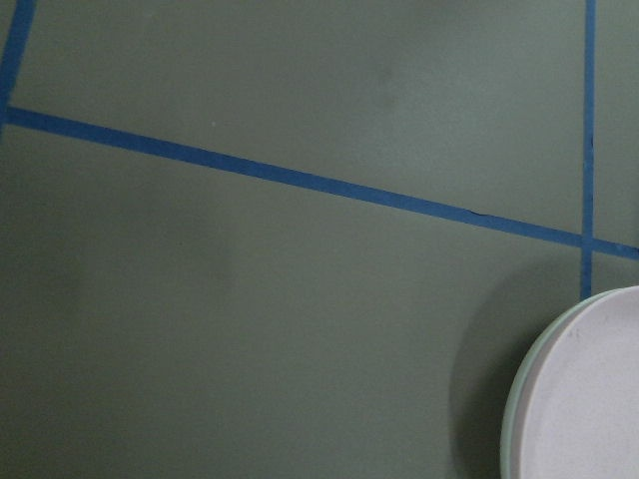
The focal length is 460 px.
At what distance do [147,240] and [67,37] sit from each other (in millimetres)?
129

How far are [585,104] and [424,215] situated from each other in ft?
0.57

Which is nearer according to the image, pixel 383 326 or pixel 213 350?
pixel 213 350

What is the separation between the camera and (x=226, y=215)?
0.926ft

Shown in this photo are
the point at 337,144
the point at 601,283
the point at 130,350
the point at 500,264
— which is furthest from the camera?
the point at 601,283

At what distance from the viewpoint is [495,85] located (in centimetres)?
34.7

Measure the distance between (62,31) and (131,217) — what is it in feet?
0.38

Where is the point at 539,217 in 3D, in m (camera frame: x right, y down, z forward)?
(0.162, -0.019, 0.342)

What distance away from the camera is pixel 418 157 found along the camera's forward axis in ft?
1.06

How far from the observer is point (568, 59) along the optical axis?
1.210 ft

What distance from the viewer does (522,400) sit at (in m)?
0.28

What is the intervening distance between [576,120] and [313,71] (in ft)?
0.70

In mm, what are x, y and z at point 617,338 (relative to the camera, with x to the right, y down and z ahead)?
(209, 68, 326)

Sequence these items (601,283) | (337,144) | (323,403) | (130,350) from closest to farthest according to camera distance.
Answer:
(130,350)
(323,403)
(337,144)
(601,283)

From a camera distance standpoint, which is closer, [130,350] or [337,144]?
[130,350]

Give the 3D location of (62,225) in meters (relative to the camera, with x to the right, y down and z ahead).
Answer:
(-0.143, -0.010, 0.258)

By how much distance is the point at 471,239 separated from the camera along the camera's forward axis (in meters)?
0.32

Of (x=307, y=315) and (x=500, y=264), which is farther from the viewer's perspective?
(x=500, y=264)

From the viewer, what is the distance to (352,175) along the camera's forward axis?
307 mm

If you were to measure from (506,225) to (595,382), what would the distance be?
124mm

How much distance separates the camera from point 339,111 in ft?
1.02

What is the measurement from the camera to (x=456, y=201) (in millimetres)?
325

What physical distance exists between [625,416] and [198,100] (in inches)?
14.19
